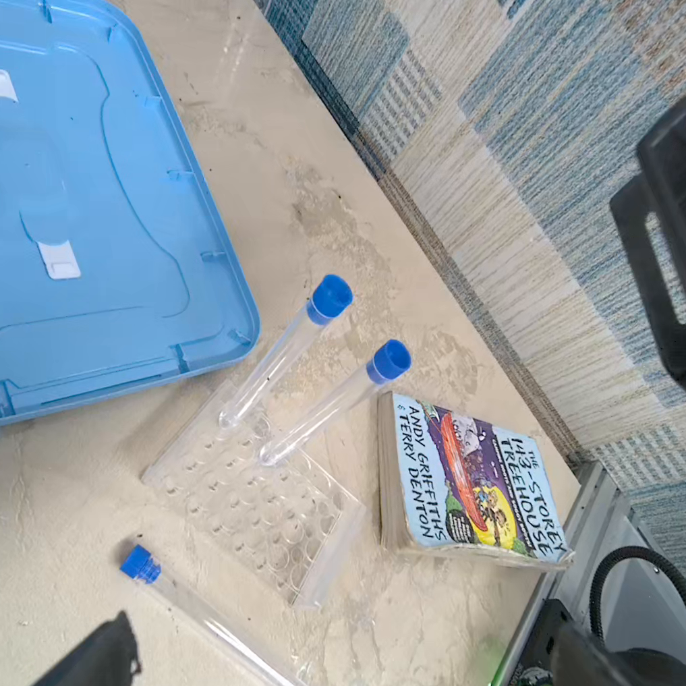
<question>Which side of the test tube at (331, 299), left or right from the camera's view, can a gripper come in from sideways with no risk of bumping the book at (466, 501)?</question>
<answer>left</answer>
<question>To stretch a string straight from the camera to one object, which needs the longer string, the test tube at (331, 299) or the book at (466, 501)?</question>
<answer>the book</answer>
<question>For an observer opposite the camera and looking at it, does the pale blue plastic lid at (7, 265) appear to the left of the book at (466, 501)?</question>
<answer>no</answer>
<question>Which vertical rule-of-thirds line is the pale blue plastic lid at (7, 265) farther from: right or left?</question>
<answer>right</answer>
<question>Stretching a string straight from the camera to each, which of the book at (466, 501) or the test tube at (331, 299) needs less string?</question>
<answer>the test tube</answer>
